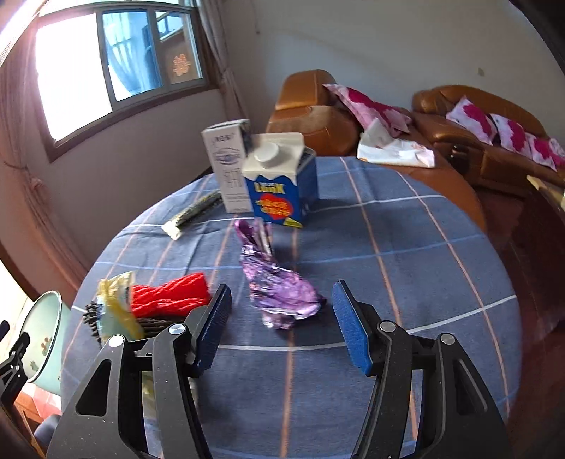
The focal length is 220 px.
> For this image, determine the depth of the crumpled purple foil wrapper located at (279, 286). Round it. Reply in plain English.
The distance from the camera to the crumpled purple foil wrapper located at (279, 286) is 17 centimetres.
> Work out how far the table located at (424, 265) is from the camera's viewpoint. Round it. Reply in plain English.
The distance between the lens and the table located at (424, 265) is 18 centimetres.
> Depth to the white milk carton located at (230, 169), please. Round it. Reply in plain English.
The white milk carton located at (230, 169) has a depth from the camera of 28 centimetres.
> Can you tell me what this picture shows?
A living room with brown leather seating and a cloth-covered table holding cartons and crumpled colorful items, seen past the black fingers of a gripper.
> Compute the depth of the blue LOOK carton located at (283, 180) in camera coordinates. Round it. Reply in plain English.
The distance between the lens and the blue LOOK carton located at (283, 180) is 24 centimetres.
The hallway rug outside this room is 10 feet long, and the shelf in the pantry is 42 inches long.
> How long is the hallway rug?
The hallway rug is 10 feet long.
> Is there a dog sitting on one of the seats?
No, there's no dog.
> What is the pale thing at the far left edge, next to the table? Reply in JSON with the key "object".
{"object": "pale green basin"}
